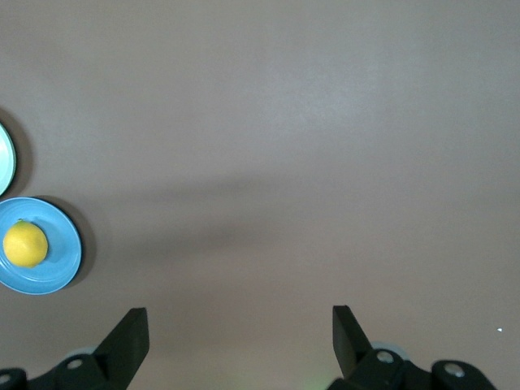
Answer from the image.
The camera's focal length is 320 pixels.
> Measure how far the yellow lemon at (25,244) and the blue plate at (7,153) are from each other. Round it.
18cm.
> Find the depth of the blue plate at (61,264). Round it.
63cm.
